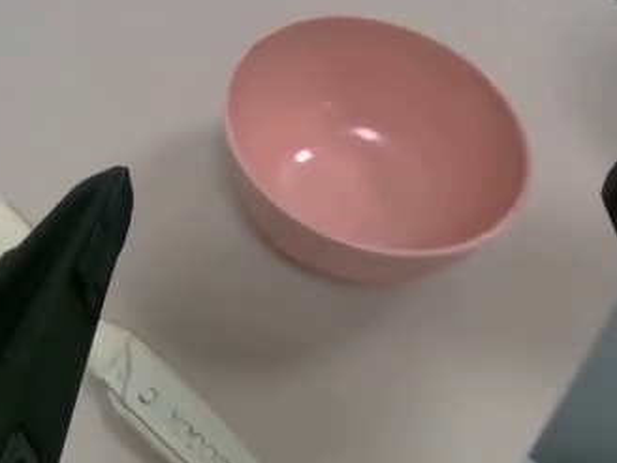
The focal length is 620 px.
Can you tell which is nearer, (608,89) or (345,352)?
(345,352)

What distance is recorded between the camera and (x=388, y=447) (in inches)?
10.92

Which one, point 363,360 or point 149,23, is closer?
point 363,360

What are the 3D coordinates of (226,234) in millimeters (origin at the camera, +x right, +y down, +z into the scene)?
(-43, 1, 329)

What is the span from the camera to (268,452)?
26.7cm

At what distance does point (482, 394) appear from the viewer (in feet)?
0.983

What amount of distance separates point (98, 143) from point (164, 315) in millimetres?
114

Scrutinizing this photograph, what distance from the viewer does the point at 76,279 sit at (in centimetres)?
10.0

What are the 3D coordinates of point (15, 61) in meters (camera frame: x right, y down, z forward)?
(-0.176, -0.103, 0.375)

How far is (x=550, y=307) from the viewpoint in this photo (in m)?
0.336

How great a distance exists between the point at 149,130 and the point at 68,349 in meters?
0.280

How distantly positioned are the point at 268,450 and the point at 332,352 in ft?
0.182

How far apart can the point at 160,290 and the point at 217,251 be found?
0.118 ft

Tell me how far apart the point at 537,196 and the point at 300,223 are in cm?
20.0

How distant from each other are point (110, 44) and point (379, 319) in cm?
24.5

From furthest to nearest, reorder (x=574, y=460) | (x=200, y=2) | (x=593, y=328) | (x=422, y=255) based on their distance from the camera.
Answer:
1. (x=574, y=460)
2. (x=200, y=2)
3. (x=593, y=328)
4. (x=422, y=255)

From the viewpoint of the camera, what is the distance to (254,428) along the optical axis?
27.3 centimetres

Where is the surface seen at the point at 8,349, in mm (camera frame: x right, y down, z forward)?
(-40, 16, 83)

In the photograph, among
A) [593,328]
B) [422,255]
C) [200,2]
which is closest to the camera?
[422,255]

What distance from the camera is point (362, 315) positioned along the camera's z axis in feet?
1.031

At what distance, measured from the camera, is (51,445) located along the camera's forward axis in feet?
0.296

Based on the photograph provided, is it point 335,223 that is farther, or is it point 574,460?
point 574,460

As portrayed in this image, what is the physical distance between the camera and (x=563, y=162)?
15.95 inches
